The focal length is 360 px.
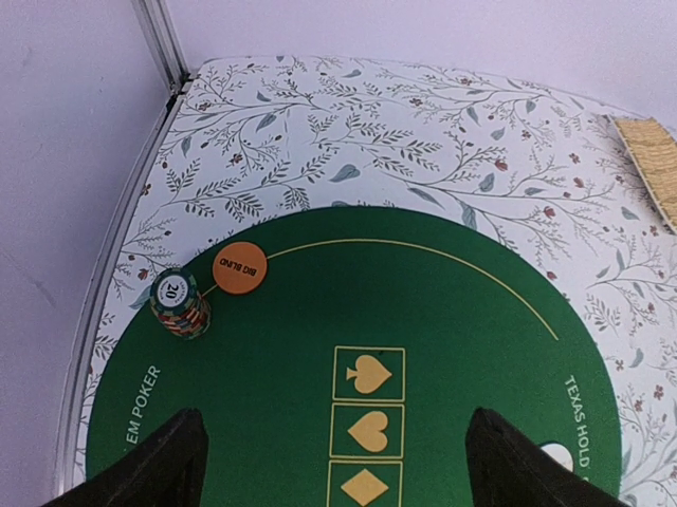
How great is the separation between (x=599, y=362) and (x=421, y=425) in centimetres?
18.3

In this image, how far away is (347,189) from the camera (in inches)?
13.58

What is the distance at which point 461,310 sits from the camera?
290mm

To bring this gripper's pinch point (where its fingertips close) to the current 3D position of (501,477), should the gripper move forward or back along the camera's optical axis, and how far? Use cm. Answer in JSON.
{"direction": "back", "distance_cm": 2.4}

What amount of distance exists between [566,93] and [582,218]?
234 millimetres

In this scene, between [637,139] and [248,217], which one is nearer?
[248,217]

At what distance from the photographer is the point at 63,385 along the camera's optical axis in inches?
11.65

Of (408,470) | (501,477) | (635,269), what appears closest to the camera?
(501,477)

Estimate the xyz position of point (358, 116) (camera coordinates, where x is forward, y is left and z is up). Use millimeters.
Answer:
(390, -26, 150)

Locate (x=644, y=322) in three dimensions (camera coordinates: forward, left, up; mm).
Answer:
(279, -328, -78)

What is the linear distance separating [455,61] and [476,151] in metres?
0.16

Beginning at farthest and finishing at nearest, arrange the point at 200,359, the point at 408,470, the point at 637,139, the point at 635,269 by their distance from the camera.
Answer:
the point at 637,139, the point at 635,269, the point at 200,359, the point at 408,470

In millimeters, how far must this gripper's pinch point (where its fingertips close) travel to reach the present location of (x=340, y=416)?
177

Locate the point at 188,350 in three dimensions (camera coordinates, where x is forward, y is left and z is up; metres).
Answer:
(0.274, 0.121, -0.084)

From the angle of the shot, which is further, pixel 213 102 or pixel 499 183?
pixel 213 102

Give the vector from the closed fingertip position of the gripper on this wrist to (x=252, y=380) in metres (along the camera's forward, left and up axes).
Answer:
(0.172, 0.065, -0.052)

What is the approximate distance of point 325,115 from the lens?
0.39 metres

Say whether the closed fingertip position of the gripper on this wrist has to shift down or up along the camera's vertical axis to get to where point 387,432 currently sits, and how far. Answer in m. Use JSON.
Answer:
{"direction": "down", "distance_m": 0.088}

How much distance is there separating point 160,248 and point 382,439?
10.22 inches

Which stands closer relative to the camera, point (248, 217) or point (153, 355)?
point (153, 355)

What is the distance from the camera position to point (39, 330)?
10.47 inches

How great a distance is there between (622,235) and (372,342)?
1.043ft

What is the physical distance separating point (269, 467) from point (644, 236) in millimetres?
469

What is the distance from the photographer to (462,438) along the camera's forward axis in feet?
0.80

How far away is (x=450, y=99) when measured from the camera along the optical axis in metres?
0.41

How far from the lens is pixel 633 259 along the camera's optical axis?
1.020 ft

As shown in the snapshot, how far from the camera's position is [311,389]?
0.26 m
